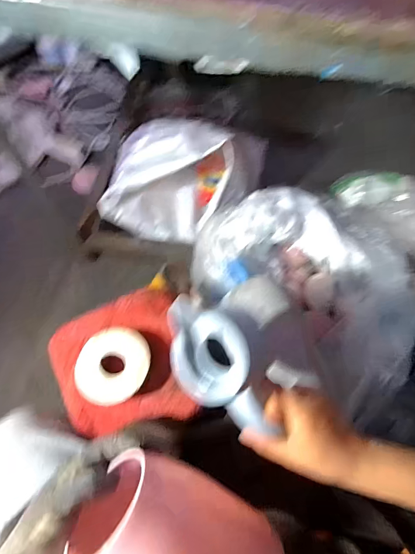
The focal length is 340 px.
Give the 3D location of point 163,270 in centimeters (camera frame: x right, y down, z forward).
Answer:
(-12.1, -1.9, 96.7)

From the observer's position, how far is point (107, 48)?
16.60 inches

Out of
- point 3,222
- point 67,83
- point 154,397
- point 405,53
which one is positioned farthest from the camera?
point 67,83

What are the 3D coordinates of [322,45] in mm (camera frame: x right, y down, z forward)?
(136, -272, 390)

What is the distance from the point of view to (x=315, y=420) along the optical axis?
1.090 feet

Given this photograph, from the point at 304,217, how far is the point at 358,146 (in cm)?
94.5

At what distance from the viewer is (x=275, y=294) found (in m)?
0.481

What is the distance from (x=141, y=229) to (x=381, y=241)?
61.0 centimetres

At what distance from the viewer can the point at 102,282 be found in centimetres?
106.0

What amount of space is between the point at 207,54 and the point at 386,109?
117.6cm

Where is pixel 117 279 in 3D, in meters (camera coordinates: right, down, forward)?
(-0.267, 0.008, 1.040)

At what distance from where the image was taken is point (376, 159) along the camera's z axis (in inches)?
55.28

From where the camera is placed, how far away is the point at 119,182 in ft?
2.864

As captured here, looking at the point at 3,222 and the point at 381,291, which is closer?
the point at 381,291

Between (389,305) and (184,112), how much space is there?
94.2cm

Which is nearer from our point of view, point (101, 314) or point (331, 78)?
point (331, 78)

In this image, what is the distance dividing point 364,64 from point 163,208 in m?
0.710

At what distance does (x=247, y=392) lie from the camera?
32.5cm

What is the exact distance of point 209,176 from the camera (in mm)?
1042

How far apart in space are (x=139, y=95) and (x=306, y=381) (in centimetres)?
111.8

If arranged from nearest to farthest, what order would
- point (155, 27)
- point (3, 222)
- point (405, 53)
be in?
point (405, 53)
point (155, 27)
point (3, 222)

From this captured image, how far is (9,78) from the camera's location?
132.2 centimetres

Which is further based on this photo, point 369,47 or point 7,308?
point 7,308
